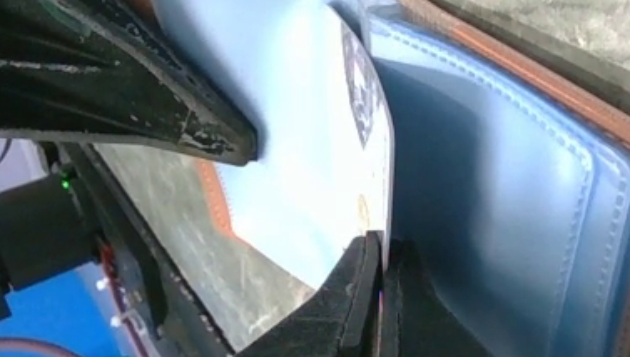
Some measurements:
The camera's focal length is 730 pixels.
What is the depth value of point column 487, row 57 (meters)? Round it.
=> 0.11 meters
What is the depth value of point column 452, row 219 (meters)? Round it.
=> 0.13 meters
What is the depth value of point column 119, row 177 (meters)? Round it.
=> 0.44 meters
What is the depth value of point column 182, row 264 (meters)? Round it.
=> 0.37 meters
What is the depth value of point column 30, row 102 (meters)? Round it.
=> 0.20 meters
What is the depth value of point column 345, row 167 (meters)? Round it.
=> 0.17 meters
